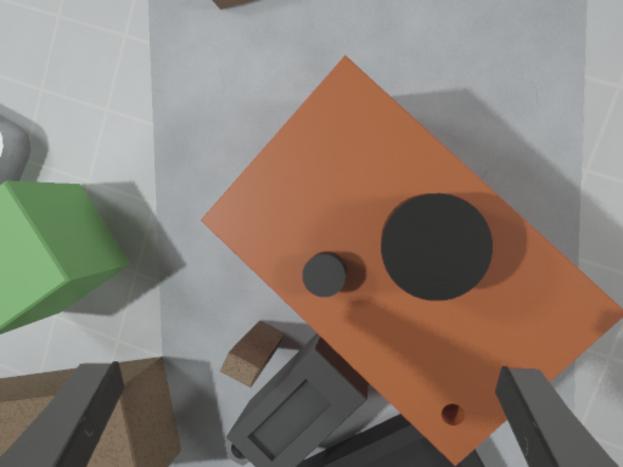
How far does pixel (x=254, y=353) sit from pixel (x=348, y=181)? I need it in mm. 92
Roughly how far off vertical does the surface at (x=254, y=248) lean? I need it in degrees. 90
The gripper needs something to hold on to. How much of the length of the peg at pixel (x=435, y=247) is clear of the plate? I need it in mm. 20
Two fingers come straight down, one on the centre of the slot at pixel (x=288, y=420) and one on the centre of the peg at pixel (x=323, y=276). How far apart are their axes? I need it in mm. 77
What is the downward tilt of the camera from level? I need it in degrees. 80
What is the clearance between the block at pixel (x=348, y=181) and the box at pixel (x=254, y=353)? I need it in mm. 35
